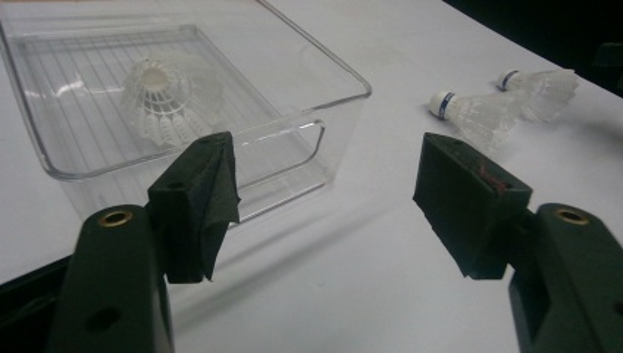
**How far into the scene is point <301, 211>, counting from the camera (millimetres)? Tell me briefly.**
The camera sees point <301, 211> at a depth of 212 mm.

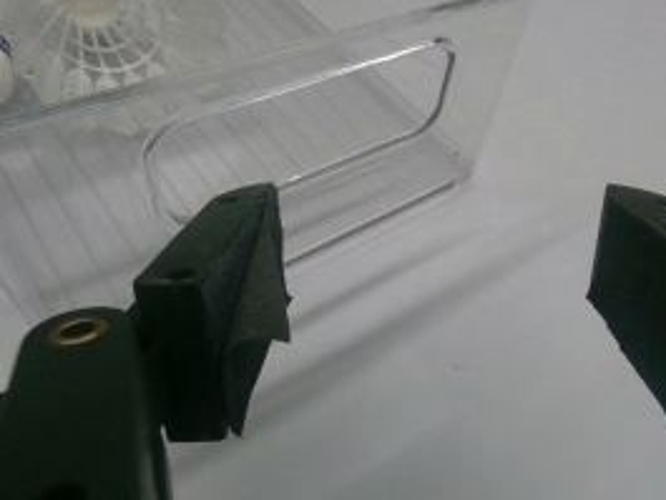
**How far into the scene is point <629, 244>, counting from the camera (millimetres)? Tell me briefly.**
The camera sees point <629, 244> at a depth of 90 mm.

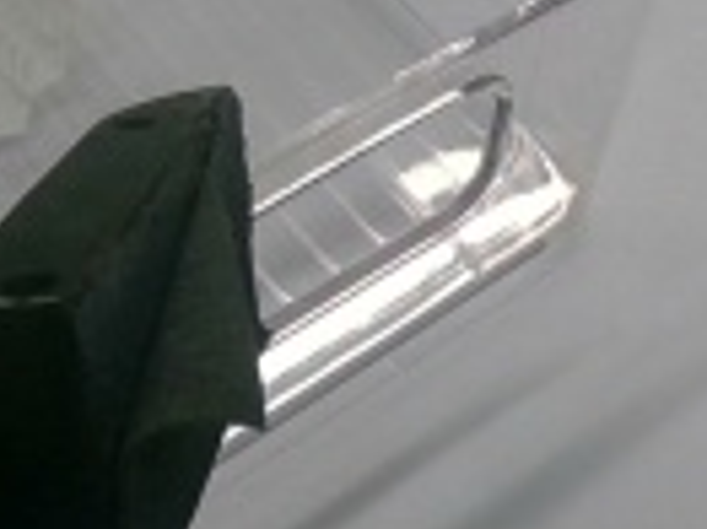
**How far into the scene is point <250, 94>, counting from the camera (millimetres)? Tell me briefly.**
The camera sees point <250, 94> at a depth of 237 mm.

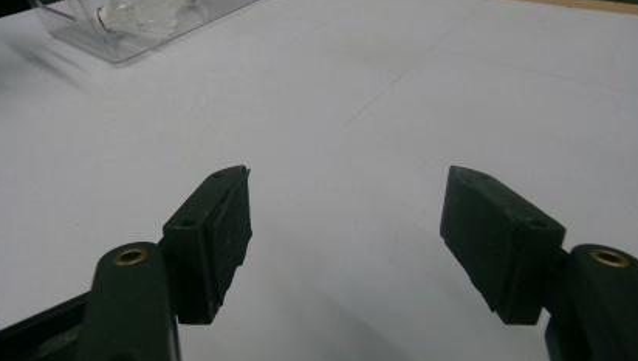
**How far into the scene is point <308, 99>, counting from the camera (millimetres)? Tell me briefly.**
The camera sees point <308, 99> at a depth of 251 mm.

